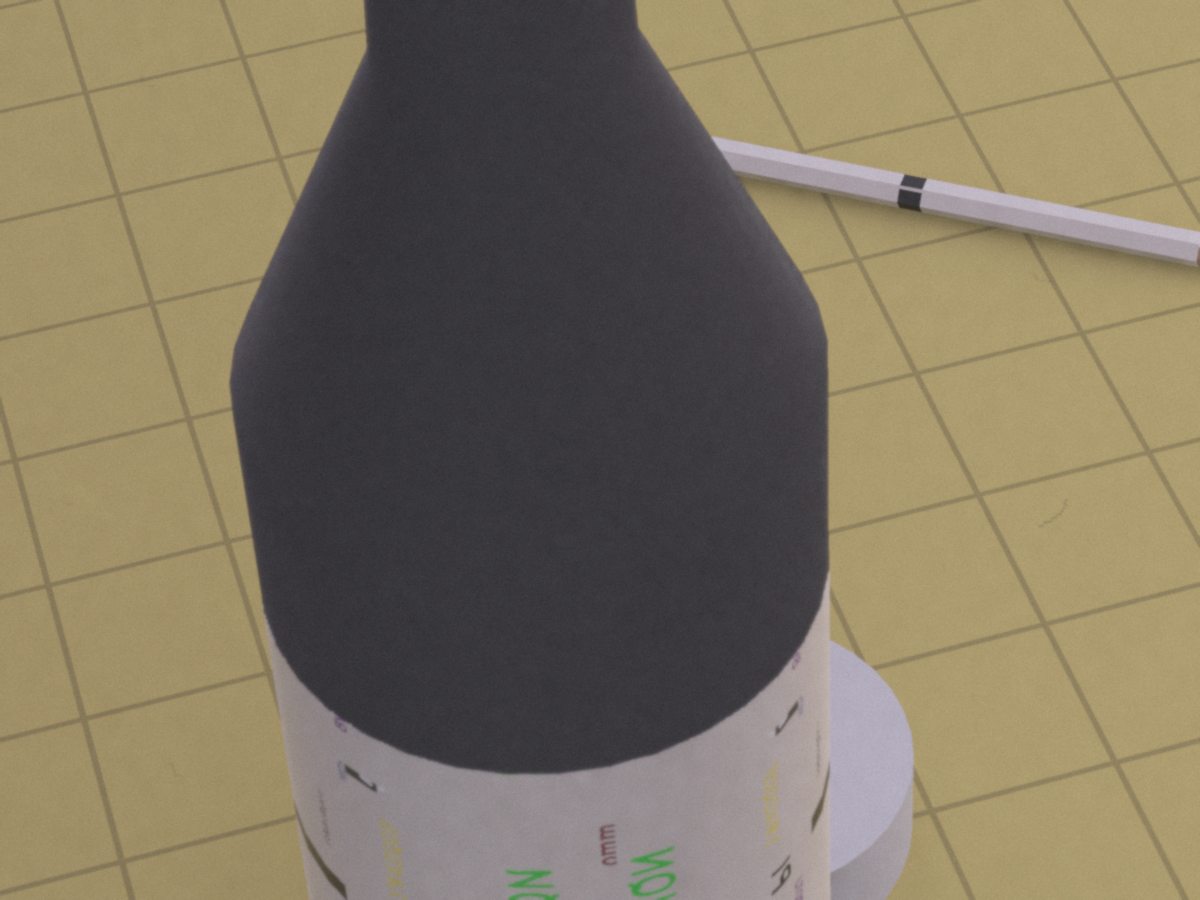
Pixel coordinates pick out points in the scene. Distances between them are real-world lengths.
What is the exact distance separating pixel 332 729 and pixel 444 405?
0.06m

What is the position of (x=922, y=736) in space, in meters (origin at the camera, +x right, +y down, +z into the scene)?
(0.057, 0.051, 0.683)

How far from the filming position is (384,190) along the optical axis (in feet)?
1.47

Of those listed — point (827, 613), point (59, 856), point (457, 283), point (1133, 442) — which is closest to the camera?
point (457, 283)

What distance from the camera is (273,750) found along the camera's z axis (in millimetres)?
687

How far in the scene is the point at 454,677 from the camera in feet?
1.56

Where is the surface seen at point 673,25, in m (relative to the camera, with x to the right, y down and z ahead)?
(0.016, -0.091, 0.823)

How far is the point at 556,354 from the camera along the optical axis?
0.45 m

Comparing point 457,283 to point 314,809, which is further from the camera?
point 314,809

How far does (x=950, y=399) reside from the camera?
741 millimetres

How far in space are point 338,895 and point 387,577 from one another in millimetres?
79

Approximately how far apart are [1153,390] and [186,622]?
0.624 ft

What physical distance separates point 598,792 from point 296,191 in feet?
1.06

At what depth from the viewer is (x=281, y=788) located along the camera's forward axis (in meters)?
0.68

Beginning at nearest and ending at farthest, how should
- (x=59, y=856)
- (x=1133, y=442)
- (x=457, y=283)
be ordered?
(x=457, y=283) → (x=59, y=856) → (x=1133, y=442)

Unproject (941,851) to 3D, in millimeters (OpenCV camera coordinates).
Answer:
(59, 69, 664)

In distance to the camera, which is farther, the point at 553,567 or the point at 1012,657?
the point at 1012,657

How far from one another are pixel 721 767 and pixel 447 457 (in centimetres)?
6.7

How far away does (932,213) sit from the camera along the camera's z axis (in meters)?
0.78

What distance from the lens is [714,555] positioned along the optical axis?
0.47 metres

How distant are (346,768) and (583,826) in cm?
3.3

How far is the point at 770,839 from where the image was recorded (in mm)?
518
